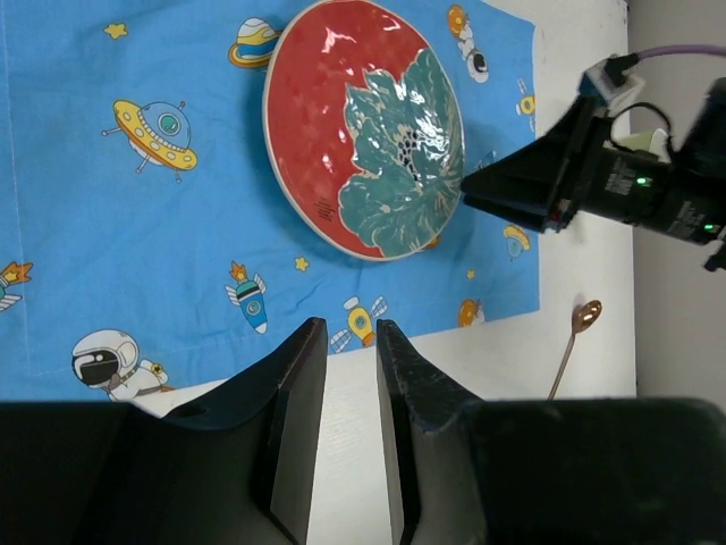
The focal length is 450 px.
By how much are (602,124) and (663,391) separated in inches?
25.39

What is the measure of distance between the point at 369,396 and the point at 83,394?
0.22m

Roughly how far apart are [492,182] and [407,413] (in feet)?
1.14

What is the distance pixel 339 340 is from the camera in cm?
37.9

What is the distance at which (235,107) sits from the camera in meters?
0.32

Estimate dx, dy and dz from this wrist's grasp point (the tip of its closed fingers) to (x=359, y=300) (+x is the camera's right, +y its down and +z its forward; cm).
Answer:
(0.0, 0.2, 24.1)

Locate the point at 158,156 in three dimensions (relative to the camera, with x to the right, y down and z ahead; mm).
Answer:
(-135, -80, 286)

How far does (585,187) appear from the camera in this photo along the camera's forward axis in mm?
354

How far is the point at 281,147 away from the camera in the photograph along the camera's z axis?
0.32m

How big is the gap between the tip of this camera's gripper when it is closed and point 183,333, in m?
0.19

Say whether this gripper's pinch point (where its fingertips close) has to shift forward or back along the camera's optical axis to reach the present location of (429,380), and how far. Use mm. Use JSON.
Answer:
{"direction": "back", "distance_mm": 60}

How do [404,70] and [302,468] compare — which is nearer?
[302,468]

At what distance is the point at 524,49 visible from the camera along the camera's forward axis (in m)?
0.55

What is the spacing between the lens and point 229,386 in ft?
0.29

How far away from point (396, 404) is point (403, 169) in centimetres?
35.4

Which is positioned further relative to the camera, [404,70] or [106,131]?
[404,70]

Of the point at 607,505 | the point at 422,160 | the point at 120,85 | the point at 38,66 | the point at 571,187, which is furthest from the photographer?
the point at 422,160

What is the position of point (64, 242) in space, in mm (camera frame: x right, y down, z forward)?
(-176, -21, 256)

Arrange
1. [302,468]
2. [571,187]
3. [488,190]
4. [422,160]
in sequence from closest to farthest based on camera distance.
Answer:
1. [302,468]
2. [571,187]
3. [488,190]
4. [422,160]

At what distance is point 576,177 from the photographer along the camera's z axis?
352 millimetres

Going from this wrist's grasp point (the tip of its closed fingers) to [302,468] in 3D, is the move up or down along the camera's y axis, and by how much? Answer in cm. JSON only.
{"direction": "down", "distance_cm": 2.6}

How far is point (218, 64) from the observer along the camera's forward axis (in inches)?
12.15

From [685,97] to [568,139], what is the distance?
0.56 m

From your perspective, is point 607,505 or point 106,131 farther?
point 106,131

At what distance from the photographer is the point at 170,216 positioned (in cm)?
29.2

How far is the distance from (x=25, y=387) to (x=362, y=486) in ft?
0.89

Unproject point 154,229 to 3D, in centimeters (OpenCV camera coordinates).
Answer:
(-13.7, -3.2, 28.7)
